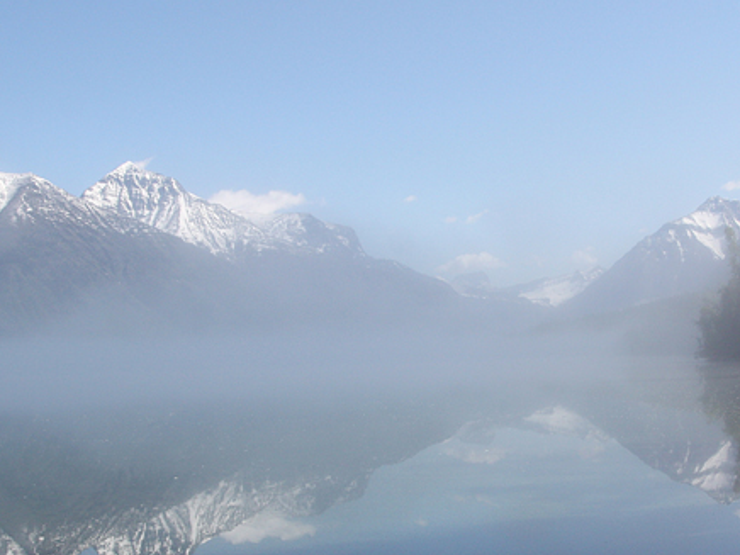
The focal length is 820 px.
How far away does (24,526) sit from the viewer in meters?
34.0

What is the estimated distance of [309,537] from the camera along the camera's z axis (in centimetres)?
2837

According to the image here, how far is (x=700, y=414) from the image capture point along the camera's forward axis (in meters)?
56.3

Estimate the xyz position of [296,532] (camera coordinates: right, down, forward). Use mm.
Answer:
(-2651, 9396, 29396)

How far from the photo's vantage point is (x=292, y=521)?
102 ft

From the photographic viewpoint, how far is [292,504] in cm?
3430

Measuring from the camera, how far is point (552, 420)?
2489 inches

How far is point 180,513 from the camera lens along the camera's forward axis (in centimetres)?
3340

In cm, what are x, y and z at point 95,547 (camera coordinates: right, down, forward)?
(-960, 966, 2909)

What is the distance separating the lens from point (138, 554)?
27.7 meters

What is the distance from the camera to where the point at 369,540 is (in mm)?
27077
